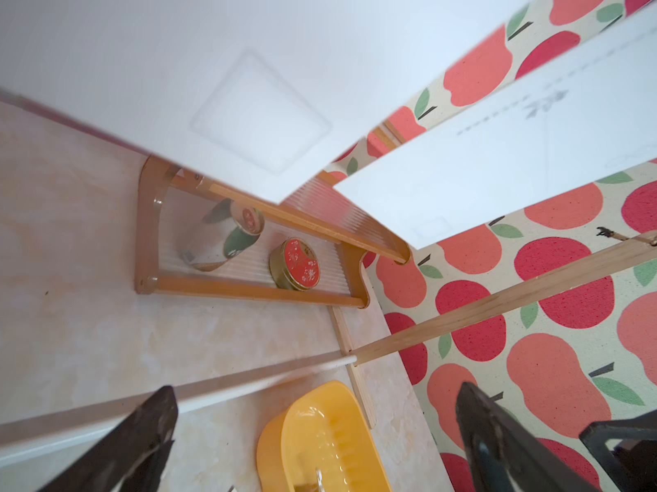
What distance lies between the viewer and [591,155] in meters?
0.124

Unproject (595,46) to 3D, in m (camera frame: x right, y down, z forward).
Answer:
(0.075, -0.053, 0.081)

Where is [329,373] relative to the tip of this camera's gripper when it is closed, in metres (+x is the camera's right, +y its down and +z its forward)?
(0.005, 0.162, 0.397)

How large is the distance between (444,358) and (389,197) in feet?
2.384

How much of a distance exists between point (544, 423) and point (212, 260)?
73.0 cm

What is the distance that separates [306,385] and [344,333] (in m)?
0.149

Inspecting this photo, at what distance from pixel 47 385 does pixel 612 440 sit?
1.389 ft

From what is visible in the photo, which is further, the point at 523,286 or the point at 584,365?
the point at 584,365

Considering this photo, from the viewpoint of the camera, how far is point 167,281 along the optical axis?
0.319 m

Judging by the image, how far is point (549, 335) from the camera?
0.623 metres

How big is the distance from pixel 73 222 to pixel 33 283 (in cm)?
7.6

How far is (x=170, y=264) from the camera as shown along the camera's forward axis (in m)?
0.353

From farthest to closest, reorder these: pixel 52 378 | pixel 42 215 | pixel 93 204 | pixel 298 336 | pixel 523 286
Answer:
pixel 298 336 > pixel 523 286 > pixel 93 204 > pixel 42 215 > pixel 52 378

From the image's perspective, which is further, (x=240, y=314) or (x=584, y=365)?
(x=584, y=365)

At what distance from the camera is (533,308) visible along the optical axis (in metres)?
0.645

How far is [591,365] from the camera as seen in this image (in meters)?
0.579

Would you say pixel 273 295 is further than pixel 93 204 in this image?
Yes

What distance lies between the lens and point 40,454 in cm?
20.0

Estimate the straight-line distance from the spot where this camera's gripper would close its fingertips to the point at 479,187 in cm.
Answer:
11.2

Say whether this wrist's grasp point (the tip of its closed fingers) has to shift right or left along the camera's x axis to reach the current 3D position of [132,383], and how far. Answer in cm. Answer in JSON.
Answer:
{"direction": "left", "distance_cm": 19.3}

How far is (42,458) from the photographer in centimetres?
20.3

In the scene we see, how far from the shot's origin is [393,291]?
2.789ft

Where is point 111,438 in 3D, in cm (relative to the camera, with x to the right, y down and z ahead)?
(-5.6, 4.6, 6.8)

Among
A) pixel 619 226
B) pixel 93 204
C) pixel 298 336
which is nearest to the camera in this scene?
pixel 93 204

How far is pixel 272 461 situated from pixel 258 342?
14.7 cm

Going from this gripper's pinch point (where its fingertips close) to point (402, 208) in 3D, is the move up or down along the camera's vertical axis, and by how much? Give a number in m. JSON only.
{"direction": "up", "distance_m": 0.067}

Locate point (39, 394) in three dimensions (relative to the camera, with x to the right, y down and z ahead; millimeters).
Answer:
(-240, 116, 216)
